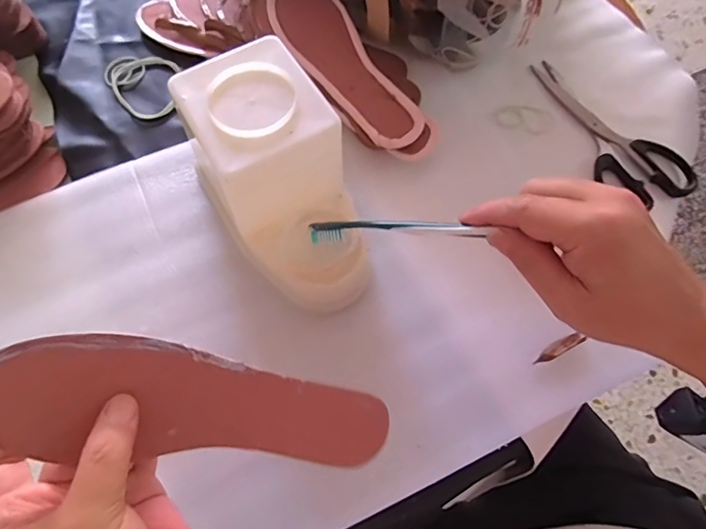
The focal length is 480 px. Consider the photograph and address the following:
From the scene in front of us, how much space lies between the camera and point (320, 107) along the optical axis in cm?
34.8

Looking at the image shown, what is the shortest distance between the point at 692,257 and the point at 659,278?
115.7cm

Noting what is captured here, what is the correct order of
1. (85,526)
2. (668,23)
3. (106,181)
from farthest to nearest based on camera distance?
(668,23), (106,181), (85,526)

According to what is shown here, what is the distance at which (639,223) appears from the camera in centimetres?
28.1

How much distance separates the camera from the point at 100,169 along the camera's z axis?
1.510 feet

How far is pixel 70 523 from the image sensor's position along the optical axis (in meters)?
0.21

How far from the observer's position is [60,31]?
540 millimetres

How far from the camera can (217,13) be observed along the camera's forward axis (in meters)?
0.53

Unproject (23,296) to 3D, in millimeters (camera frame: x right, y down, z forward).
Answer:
(-288, 27, 400)

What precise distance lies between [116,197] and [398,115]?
27.9 centimetres

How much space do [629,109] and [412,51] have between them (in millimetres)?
229

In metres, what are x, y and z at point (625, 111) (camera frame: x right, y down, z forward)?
(0.276, -0.157, 0.507)

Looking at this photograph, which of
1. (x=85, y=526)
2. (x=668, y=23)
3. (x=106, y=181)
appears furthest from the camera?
(x=668, y=23)

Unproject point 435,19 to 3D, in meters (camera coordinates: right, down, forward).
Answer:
(0.080, -0.242, 0.478)

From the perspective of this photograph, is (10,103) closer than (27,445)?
No

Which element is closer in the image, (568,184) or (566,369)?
(568,184)

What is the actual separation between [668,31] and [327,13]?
4.916ft

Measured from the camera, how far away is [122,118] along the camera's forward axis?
19.09 inches

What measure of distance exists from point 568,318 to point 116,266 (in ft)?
1.20

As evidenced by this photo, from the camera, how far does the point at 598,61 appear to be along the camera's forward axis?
0.53m

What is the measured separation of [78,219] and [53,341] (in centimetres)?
24.4

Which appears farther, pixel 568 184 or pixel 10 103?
pixel 10 103

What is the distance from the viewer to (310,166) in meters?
0.36
